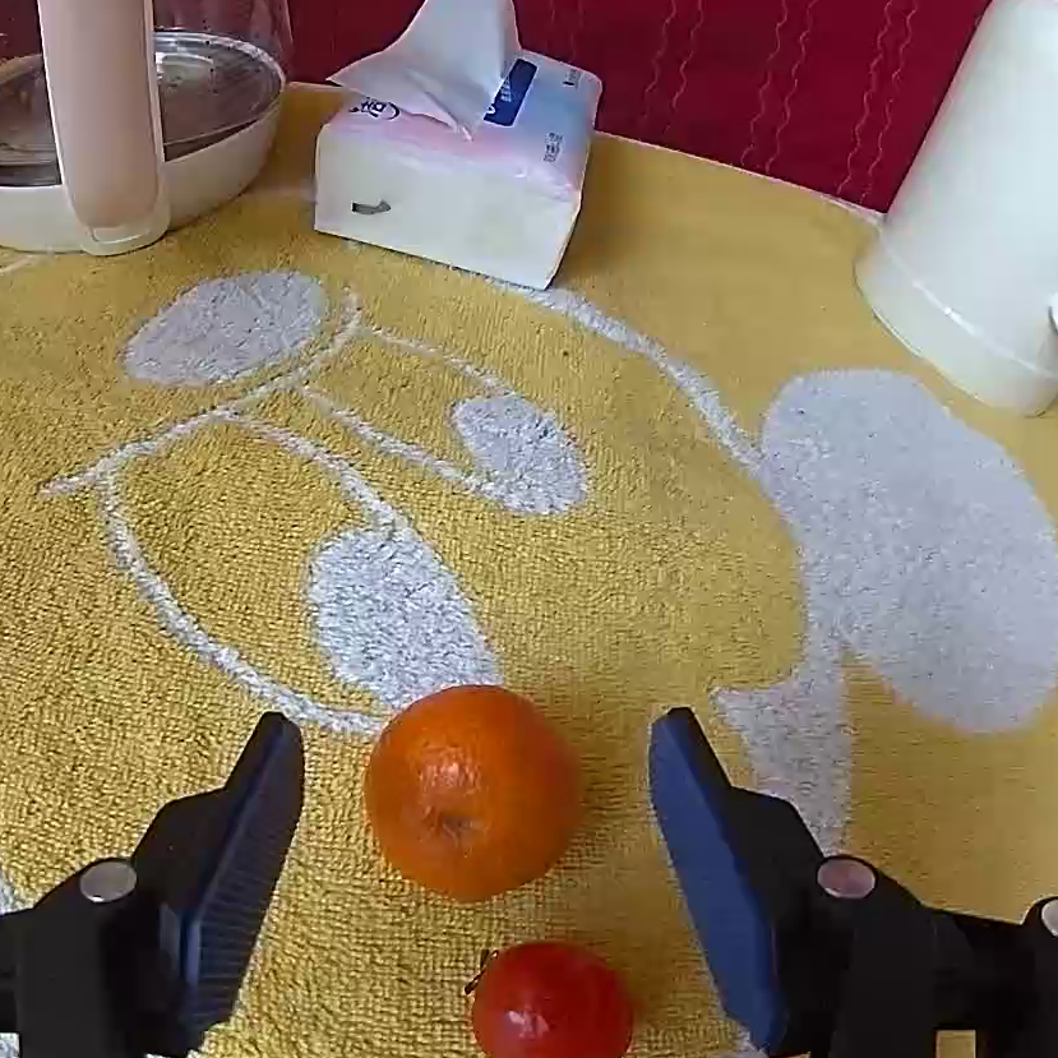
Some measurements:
Suppose a drawer is sized exactly for the tissue pack. Could the small red fruit at pixel (551, 1007) go in it?
Answer:
Yes.
Would a sleeve tailored to the tissue pack be too loose on the orange mandarin at pixel (472, 790)?
Answer:
Yes.
Should the photographer's focus distance for the small red fruit at pixel (551, 1007) be set farther or nearer compared with that for the tissue pack?
Answer:
Nearer.
